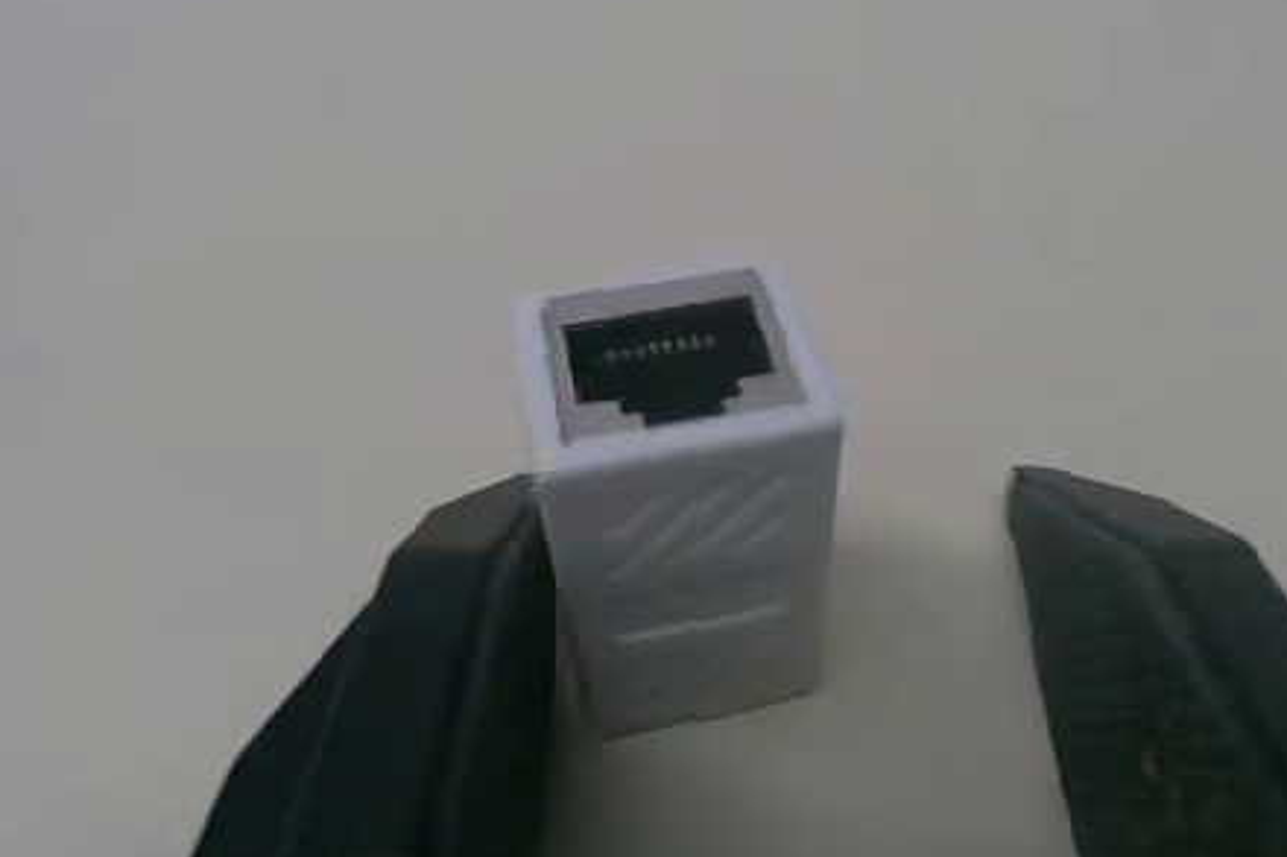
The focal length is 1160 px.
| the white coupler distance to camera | 7.8 cm |
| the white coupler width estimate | 2.0 cm |
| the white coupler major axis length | 3.5 cm |
